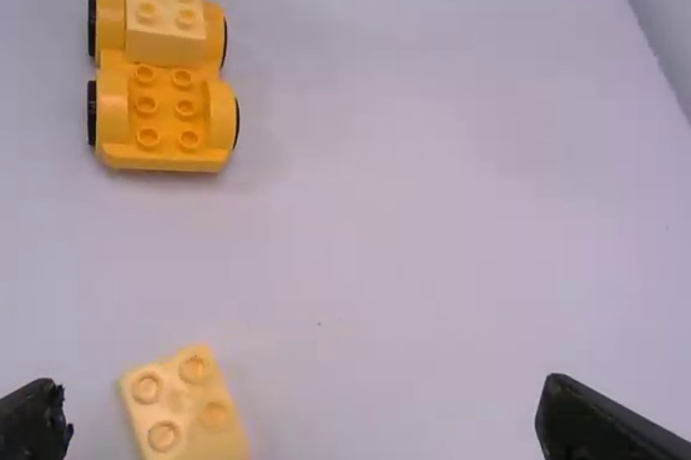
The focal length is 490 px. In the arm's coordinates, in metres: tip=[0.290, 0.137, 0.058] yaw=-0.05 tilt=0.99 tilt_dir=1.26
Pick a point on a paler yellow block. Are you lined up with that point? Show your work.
Paler yellow block: at (166, 36)
Going straight down, the gripper lands at: (213, 438)
Error right in the image: about -0.036 m
Error up in the image: about 0.148 m
Image right, in the arm's axes = (cos(yaw), sin(yaw)) = (cos(-0.05), sin(-0.05)) = (0.999, -0.050)
Image up, in the arm's axes = (-sin(yaw), cos(yaw)) = (0.050, 0.999)
Move = error right * image right + error up * image up = -0.036 * (0.999, -0.050) + 0.148 * (0.050, 0.999) = (-0.029, 0.150) m
New position = tip + move = (0.290, 0.137) + (-0.029, 0.150) = (0.261, 0.287) m
Length of the move = sqrt((-0.029)^2 + 0.150^2) = 0.153 m
Lined up (within 0.02 m)? 0.153 >= 0.02, so no
